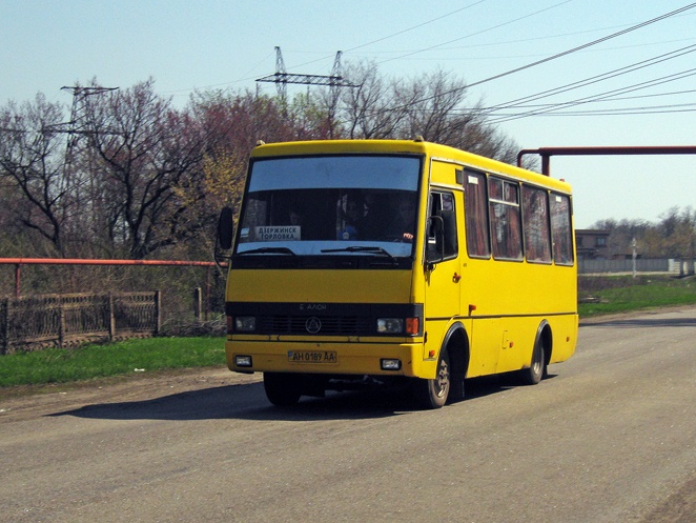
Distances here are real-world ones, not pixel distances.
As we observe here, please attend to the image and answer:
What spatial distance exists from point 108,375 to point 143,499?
9.43 metres

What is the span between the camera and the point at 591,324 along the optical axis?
112 ft

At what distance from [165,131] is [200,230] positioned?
21.9ft

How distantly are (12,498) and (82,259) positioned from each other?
48.9 feet

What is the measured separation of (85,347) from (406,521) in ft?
46.5

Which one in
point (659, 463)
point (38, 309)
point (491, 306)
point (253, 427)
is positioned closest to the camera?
point (659, 463)

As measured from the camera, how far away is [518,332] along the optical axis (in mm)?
15836

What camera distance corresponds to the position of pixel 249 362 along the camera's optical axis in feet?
41.7

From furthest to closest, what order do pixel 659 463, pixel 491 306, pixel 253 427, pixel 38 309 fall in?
pixel 38 309, pixel 491 306, pixel 253 427, pixel 659 463

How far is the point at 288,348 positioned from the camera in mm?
12505

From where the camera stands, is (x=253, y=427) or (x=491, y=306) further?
(x=491, y=306)

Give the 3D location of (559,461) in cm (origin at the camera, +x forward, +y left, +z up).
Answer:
(954, -184, -173)

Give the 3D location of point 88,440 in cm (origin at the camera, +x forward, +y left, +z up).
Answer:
(1058, 244, -168)

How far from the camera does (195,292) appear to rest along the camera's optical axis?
25.4 metres

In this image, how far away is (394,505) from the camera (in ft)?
25.2

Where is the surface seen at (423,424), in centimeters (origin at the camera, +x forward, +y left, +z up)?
(1181, -81, -174)

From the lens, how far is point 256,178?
13319 mm

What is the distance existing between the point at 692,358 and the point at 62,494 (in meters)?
15.1

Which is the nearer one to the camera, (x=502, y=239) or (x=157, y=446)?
(x=157, y=446)

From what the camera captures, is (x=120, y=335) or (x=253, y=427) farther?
(x=120, y=335)

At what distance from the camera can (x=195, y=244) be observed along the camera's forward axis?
106 ft

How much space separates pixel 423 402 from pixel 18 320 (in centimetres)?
894

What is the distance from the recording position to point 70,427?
11575 mm
